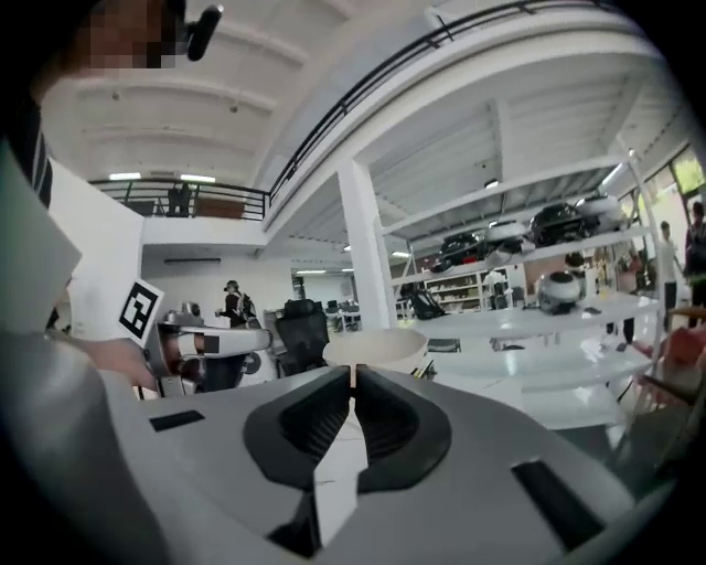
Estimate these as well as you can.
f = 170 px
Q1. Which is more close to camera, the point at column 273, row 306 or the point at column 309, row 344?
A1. the point at column 309, row 344

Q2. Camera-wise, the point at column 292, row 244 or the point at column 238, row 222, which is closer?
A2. the point at column 238, row 222

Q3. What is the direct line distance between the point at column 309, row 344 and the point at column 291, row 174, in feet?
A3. roughly 9.6 feet

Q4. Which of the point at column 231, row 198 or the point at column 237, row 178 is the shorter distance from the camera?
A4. the point at column 231, row 198

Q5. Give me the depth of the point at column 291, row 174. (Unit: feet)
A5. roughly 8.7 feet

